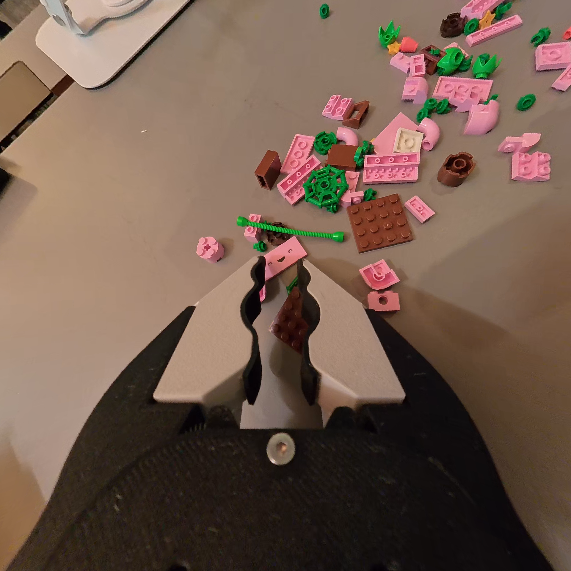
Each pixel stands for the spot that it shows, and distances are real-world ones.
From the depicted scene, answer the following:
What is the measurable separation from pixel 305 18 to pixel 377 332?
27.5 centimetres

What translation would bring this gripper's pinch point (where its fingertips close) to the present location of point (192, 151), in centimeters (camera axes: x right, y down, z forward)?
(-7.7, -9.6, 4.5)

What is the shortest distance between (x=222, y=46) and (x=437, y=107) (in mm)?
197

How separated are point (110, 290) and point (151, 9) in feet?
0.982

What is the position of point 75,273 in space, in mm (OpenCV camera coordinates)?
(-169, -9, 193)

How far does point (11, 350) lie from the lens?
7.39 inches

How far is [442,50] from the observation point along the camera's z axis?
0.558 ft

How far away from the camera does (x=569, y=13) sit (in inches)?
6.16

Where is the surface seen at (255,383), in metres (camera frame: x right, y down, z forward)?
(-0.009, 0.029, 0.072)

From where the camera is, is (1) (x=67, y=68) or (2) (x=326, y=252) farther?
(1) (x=67, y=68)

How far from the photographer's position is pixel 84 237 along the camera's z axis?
0.200 metres

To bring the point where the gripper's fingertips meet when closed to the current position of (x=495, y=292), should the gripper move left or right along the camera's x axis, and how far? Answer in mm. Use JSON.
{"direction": "right", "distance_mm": 114}

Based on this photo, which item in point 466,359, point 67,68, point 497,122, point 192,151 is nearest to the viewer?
point 466,359

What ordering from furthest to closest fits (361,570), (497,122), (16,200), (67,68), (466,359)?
(67,68) > (16,200) > (497,122) > (466,359) > (361,570)

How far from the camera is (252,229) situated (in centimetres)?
15.7

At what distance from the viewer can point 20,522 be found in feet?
0.505

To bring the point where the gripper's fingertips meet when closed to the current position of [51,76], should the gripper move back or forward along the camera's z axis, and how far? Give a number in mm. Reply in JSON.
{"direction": "forward", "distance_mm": 113}

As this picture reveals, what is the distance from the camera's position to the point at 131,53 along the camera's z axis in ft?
0.784

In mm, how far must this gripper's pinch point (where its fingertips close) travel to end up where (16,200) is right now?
276

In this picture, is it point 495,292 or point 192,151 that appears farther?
point 192,151

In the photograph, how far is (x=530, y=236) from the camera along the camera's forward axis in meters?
0.132

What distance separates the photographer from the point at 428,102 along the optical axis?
15.5 cm

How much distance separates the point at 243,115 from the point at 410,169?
0.138m

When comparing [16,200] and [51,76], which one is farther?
[51,76]

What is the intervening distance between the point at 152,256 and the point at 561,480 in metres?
0.260

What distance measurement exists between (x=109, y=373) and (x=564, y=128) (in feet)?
1.070

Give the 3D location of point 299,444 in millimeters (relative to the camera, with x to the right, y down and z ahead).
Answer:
(3, 34, 51)
